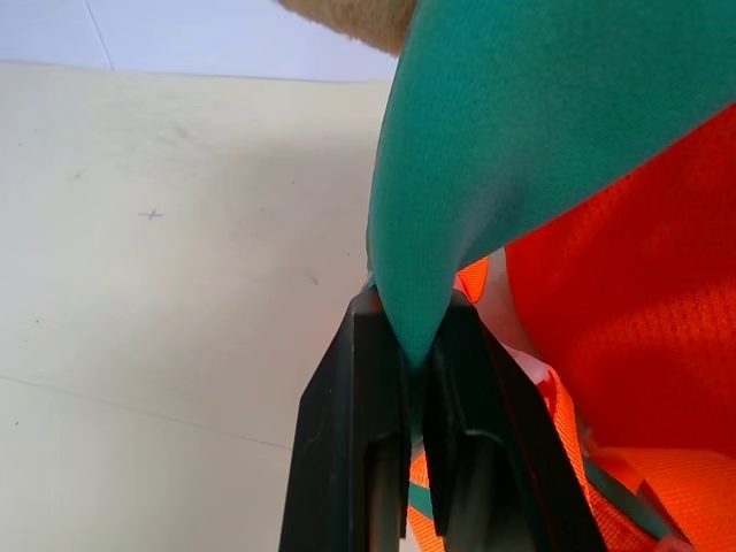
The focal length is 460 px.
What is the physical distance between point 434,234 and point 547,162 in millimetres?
20

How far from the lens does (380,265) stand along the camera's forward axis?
0.07 meters

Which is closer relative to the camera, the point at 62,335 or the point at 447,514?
the point at 447,514

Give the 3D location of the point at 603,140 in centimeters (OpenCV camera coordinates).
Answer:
(3.5, -2.0, 6.5)

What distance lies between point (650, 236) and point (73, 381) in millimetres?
261

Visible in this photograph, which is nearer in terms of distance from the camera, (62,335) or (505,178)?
(505,178)

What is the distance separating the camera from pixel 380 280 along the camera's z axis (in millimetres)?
72

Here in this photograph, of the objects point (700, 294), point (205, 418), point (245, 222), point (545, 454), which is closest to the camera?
point (545, 454)

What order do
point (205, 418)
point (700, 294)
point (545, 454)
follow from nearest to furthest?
point (545, 454) < point (700, 294) < point (205, 418)

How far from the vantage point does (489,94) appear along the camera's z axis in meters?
0.06

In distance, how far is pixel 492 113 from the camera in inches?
2.37

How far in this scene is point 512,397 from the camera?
0.06m

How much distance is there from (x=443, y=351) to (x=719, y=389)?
10.9cm

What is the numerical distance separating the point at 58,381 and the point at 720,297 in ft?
0.91

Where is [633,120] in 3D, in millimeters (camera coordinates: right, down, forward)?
(38, -22, 63)

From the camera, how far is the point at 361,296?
0.255ft

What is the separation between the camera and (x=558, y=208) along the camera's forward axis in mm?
74

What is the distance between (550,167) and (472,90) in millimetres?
18

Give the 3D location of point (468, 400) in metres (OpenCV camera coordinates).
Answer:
(0.014, 0.017, 0.061)

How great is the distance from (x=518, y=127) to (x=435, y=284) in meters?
0.03

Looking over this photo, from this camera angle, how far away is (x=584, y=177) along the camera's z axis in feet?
0.23

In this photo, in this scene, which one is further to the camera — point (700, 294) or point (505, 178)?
point (700, 294)

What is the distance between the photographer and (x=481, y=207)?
0.07 m
